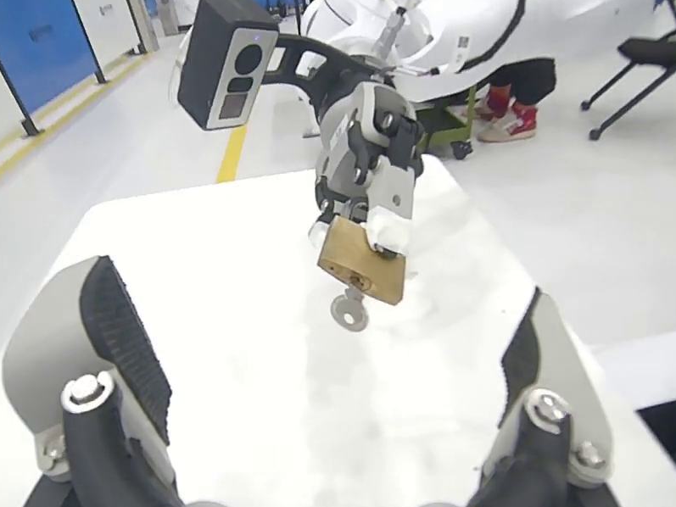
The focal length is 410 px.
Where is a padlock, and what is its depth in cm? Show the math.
Pixel: (363, 262)
Edges: (326, 240), (404, 282)
Size in pixels = √((404 - 326)² + (282 - 240)²) = 89 px
Real size ≈ 4.5 cm
Distance = focal length × real size / size in pixels = 410 × 4.5 / 89 = 20.7 cm
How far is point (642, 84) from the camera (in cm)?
240.4
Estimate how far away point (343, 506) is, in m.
0.283
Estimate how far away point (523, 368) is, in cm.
9.8
